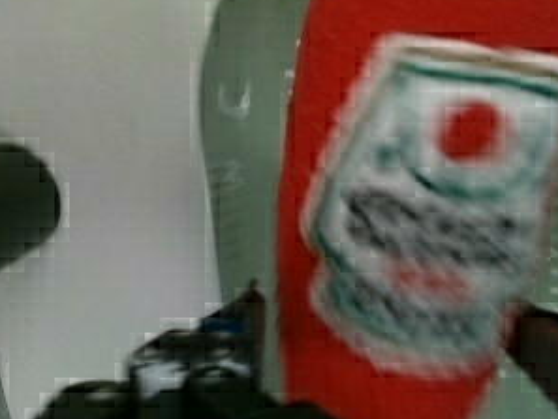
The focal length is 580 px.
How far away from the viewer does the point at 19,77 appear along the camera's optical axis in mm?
243

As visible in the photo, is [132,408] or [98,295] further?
[98,295]

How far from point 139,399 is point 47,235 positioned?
0.508 ft

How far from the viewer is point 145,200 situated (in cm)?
24.8

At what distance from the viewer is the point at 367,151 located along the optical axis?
0.14 m

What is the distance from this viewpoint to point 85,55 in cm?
24.4

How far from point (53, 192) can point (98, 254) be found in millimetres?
32

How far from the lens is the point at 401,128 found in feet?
0.43

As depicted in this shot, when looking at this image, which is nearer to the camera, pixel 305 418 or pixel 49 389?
pixel 305 418

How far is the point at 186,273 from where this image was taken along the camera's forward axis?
249 millimetres

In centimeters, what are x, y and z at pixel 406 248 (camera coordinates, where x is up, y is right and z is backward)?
(-0.9, 3.0, -13.9)

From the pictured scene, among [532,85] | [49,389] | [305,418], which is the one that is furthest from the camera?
[49,389]

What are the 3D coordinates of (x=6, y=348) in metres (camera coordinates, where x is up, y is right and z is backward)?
(-0.057, -0.111, -0.237)

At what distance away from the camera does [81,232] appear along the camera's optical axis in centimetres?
24.5

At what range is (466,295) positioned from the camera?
0.462 ft

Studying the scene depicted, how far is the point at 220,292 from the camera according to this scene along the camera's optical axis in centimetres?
25.0

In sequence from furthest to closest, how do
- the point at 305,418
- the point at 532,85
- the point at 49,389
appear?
the point at 49,389
the point at 532,85
the point at 305,418

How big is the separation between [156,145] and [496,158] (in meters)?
0.15

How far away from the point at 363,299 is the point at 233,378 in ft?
0.16

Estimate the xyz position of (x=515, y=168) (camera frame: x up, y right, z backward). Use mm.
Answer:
(9, 53, -132)

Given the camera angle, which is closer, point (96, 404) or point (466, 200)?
point (96, 404)

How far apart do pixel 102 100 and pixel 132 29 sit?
33 millimetres
